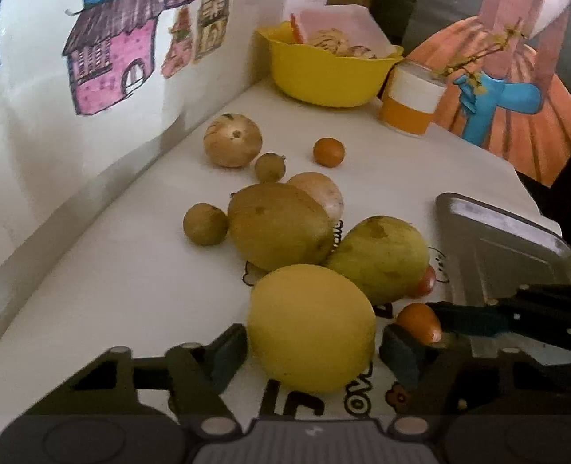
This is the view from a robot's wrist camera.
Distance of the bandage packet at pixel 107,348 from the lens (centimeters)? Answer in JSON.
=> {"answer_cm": null}
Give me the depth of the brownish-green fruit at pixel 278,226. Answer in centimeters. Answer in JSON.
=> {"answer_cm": 18}
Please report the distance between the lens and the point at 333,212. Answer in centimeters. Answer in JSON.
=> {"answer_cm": 23}
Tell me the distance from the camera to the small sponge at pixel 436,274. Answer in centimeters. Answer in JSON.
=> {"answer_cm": null}
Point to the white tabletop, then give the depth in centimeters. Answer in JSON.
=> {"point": [133, 280], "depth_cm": 18}
